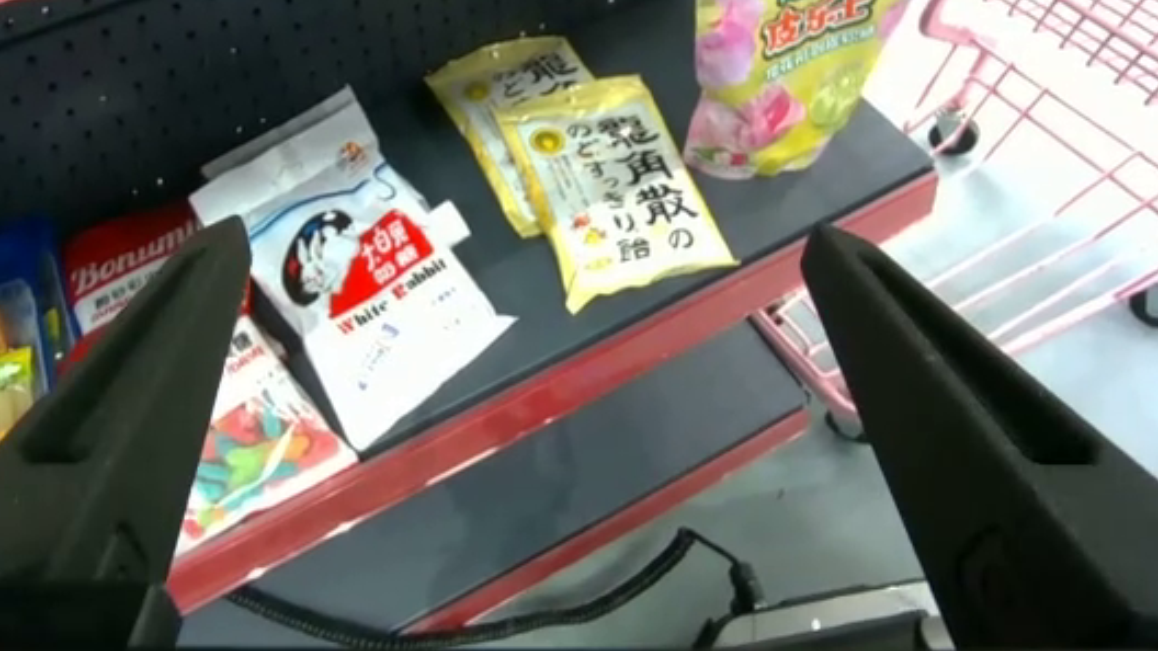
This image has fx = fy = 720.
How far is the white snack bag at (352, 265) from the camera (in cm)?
51.3
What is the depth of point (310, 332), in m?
0.485
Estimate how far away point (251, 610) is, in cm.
78.5
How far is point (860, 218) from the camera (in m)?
0.574
